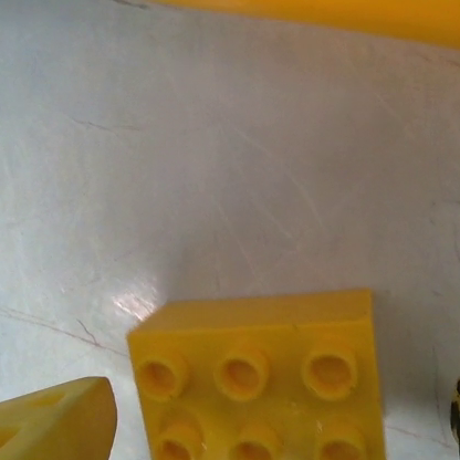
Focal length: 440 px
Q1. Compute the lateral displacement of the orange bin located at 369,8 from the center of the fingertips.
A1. right: 1.0 cm

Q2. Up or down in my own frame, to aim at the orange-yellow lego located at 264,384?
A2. up

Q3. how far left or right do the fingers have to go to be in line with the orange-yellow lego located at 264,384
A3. left: 0.3 cm

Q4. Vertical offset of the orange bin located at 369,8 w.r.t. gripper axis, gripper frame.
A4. up: 7.4 cm

